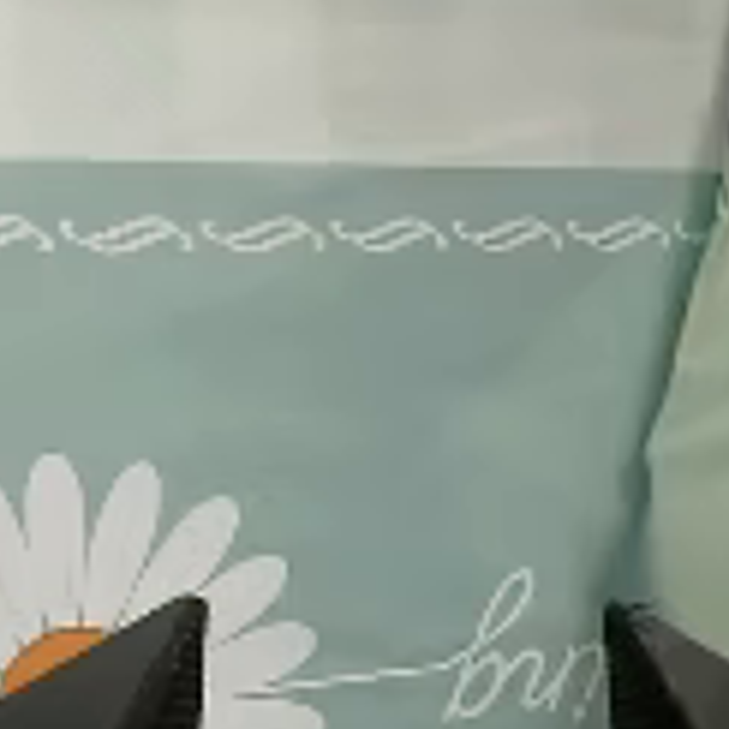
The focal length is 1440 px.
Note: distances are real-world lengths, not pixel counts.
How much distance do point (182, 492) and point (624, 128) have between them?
0.17m

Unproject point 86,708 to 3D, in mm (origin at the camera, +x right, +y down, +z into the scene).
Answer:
(-18, 23, 95)

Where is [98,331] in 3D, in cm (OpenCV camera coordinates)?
(-6.5, -0.8, 35.3)

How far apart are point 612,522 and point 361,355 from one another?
8.5 centimetres

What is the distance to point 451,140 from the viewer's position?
15.58 inches

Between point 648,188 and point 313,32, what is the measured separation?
106mm

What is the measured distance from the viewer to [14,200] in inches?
13.87

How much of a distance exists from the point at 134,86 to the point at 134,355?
6.9cm

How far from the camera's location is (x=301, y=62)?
1.261 ft

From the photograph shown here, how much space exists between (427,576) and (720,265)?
0.13 metres

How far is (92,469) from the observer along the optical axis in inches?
13.66

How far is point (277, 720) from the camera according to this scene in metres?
0.35

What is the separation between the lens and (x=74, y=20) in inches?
14.37

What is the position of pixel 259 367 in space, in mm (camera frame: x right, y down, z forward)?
(-26, 1, 366)

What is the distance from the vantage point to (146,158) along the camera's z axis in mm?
366

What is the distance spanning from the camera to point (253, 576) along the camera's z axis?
0.36 m

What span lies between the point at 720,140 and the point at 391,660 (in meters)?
0.18

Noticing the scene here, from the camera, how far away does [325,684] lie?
358 mm
